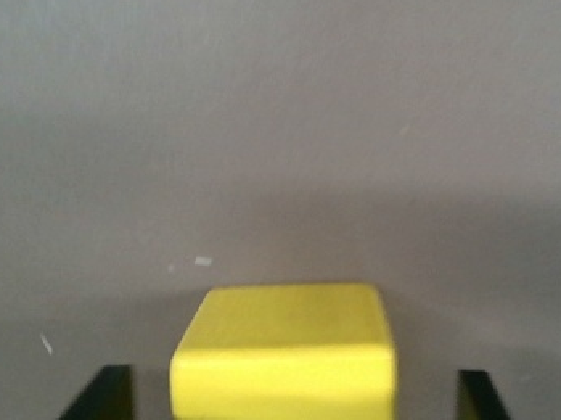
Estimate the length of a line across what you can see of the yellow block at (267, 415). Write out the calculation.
Real size ≈ 4.8 cm
Edge pixels: (172, 415), (394, 415)
Apparent size = 394 - 172 = 222 px
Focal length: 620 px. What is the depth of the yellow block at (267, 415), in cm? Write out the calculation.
Depth = focal length * real size / apparent size = 620 * 4.8 / 222 = 13.4 cm
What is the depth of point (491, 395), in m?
0.14
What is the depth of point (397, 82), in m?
0.18
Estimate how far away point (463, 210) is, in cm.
18.1
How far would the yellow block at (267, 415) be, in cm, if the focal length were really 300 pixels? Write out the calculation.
Depth = focal length * real size / apparent size = 300 * 4.8 / 222 = 6.5 cm
